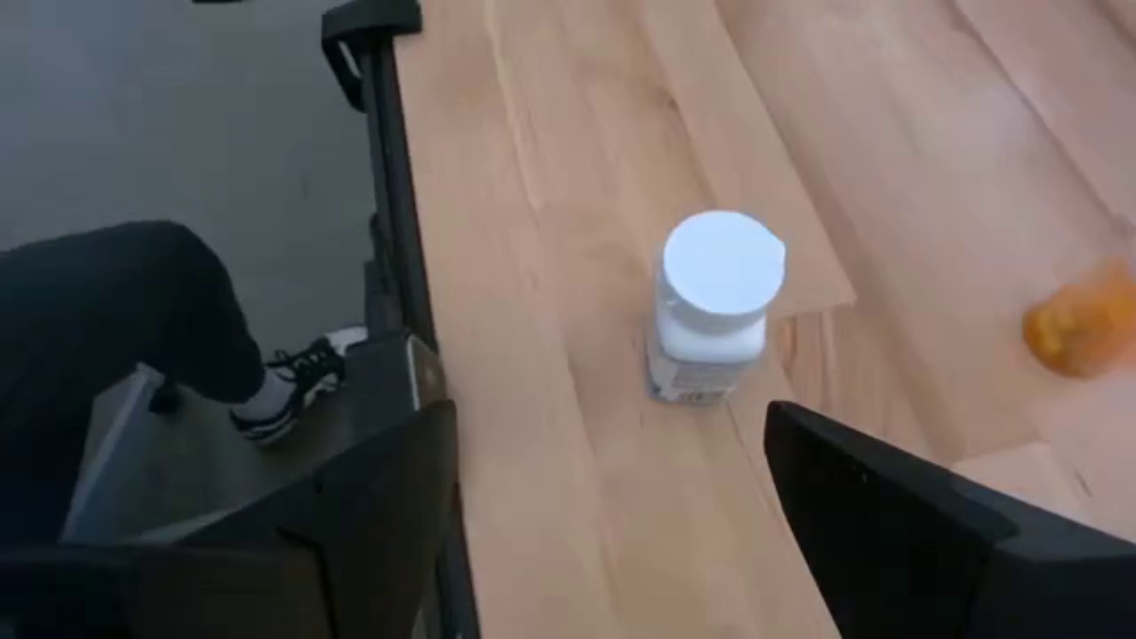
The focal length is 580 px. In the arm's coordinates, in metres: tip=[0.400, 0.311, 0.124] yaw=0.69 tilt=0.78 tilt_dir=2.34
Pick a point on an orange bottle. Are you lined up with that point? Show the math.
Orange bottle: at (1078, 327)
Spot straight below the gripper: (619, 506)
Offset right in the image ≈ 0.188 m
Offset up in the image ≈ 0.066 m
Image right, in the arm's axes = (cos(yaw), sin(yaw)) = (cos(0.69), sin(0.69)) = (0.771, 0.637)
Image up, in the arm's axes = (-sin(yaw), cos(yaw)) = (-0.637, 0.771)
Move = offset right · image right + offset up · image up = 0.188 · (0.771, 0.637) + 0.066 · (-0.637, 0.771) = (0.103, 0.171) m
Goal = tip + move = (0.400, 0.311) + (0.103, 0.171) = (0.503, 0.482) m
Length of the move = √(0.103² + 0.171²) = 0.200 m
Lined up (within 0.02 m)? 0.200 ≥ 0.02, so no
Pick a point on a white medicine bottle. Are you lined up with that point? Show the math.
White medicine bottle: at (719, 277)
Spot straight below the gripper: (619, 506)
Offset right in the image ≈ 0.033 m
Offset up in the image ≈ 0.059 m
Image right, in the arm's axes = (cos(yaw), sin(yaw)) = (cos(0.69), sin(0.69)) = (0.771, 0.637)
Image up, in the arm's axes = (-sin(yaw), cos(yaw)) = (-0.637, 0.771)
Move = offset right · image right + offset up · image up = 0.033 · (0.771, 0.637) + 0.059 · (-0.637, 0.771) = (-0.012, 0.067) m
Goal = tip + move = (0.400, 0.311) + (-0.012, 0.067) = (0.388, 0.378) m
Length of the move = √((-0.012)² + 0.067²) = 0.068 m
Lined up (within 0.02 m)? 0.068 ≥ 0.02, so no
